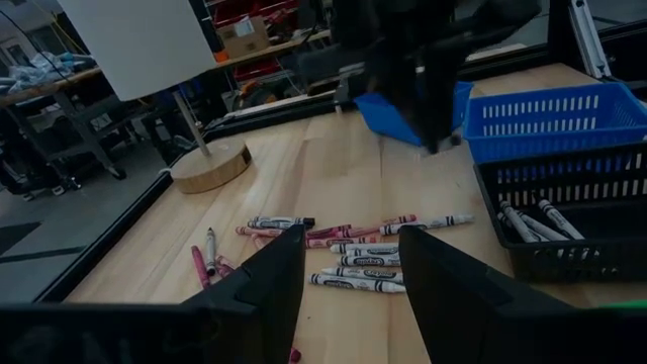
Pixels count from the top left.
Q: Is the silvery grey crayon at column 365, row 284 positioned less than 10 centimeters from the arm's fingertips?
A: no
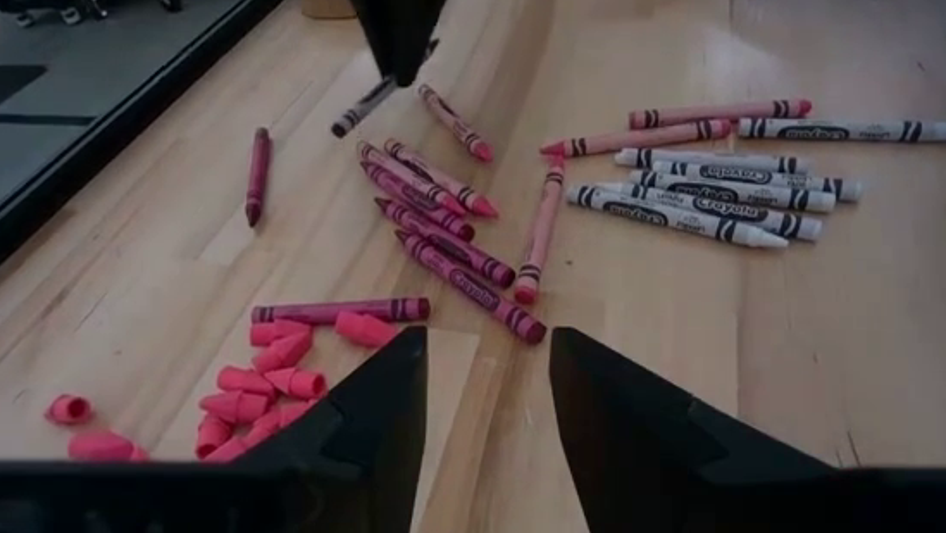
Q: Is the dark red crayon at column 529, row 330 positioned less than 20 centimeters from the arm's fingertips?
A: yes
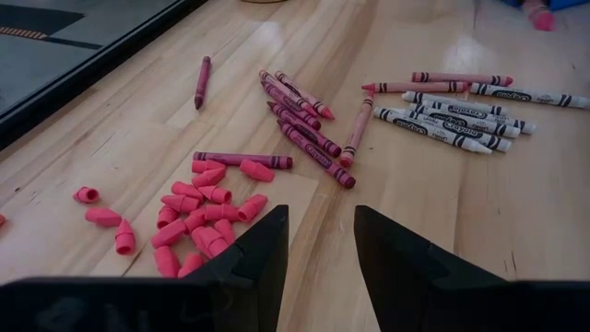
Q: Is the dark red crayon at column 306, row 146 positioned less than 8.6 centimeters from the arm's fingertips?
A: no
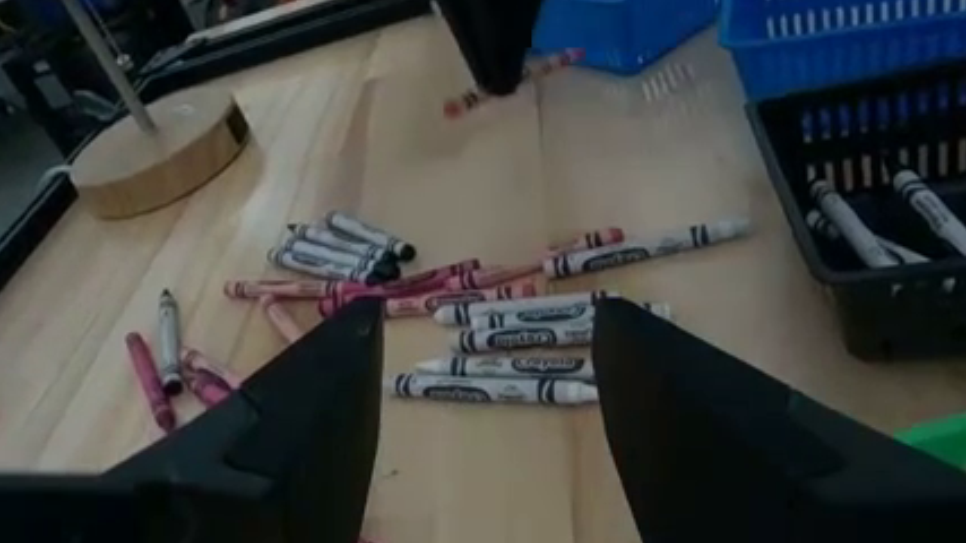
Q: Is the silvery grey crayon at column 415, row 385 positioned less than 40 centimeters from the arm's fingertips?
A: yes
